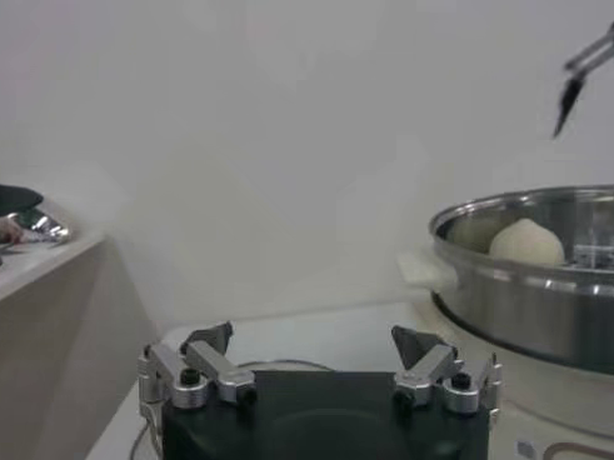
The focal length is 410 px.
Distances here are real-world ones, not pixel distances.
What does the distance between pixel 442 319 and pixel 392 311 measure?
33.9 centimetres

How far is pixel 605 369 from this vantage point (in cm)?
27.0

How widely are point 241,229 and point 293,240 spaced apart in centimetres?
9.3

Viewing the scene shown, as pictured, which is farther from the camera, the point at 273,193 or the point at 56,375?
the point at 56,375

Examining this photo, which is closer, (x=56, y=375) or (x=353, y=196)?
(x=353, y=196)

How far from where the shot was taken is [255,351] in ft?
2.160

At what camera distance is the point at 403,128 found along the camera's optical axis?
68.9 centimetres

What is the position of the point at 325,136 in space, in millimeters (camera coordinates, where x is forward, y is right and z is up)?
(692, 31, 156)

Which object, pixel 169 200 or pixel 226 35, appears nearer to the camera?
pixel 226 35

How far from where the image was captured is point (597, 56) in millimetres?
375

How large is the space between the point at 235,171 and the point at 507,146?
1.511 ft

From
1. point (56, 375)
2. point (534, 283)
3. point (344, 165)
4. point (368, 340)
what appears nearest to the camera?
point (534, 283)

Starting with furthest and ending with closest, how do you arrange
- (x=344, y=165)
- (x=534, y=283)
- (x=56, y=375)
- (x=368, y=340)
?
(x=56, y=375) > (x=344, y=165) > (x=368, y=340) > (x=534, y=283)

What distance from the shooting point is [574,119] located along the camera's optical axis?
2.245 ft

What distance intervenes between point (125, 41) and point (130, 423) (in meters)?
0.572

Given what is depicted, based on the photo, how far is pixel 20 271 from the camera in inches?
20.40

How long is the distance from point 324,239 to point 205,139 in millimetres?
268

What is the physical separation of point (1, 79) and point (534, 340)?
2.736ft

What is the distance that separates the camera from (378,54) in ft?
2.165

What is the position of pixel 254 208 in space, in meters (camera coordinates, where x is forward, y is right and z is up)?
(0.721, -0.093, 0.038)

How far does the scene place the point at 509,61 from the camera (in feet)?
2.175

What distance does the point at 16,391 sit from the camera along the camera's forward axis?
32.09 inches

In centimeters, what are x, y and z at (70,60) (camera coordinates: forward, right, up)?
(66.0, -38.7, 27.7)
